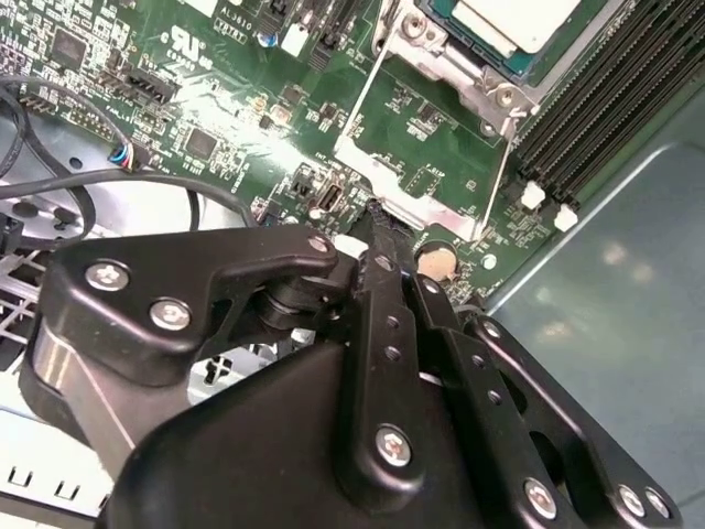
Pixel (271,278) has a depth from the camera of 101 millimeters.
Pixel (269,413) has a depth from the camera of 65 millimeters.
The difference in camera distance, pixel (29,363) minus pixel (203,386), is -78 millimeters.
